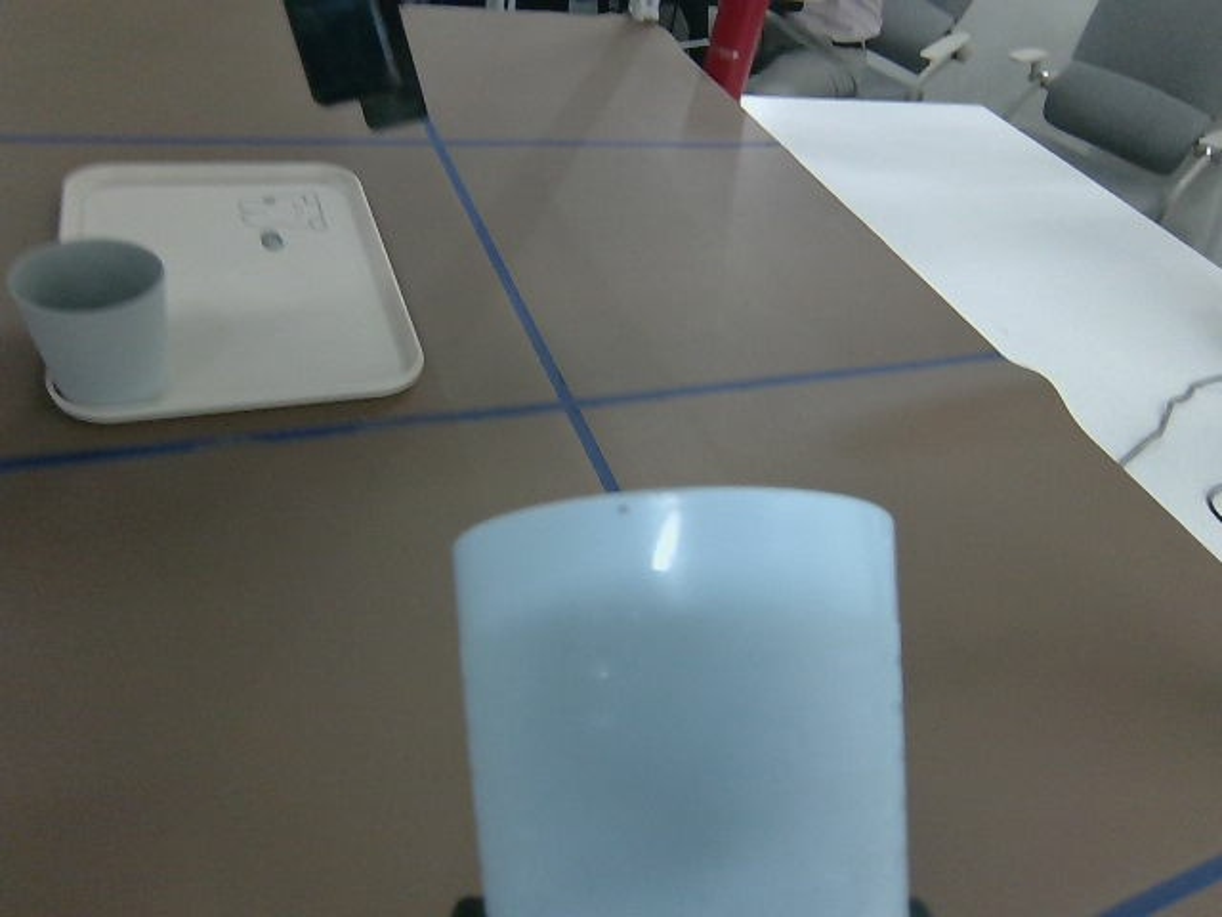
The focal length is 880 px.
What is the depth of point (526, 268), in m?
0.73
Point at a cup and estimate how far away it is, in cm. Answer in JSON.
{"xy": [680, 654], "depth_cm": 11.8}
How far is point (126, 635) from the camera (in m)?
0.42
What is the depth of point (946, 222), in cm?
119.2
